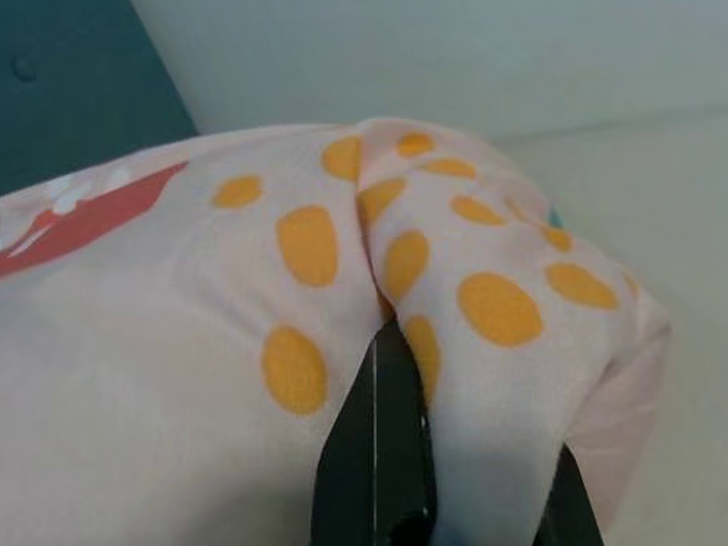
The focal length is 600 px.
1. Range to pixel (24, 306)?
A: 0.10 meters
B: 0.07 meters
A
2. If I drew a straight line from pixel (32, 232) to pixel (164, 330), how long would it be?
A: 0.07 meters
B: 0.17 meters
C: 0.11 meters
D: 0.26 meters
A
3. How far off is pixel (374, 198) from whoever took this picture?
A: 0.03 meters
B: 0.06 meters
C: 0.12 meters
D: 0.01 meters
C
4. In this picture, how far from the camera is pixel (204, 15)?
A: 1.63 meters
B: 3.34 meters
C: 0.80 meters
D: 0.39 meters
C
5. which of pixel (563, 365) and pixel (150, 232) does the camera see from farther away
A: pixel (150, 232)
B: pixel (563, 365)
A
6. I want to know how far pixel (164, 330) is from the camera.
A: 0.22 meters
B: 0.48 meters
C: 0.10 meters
C
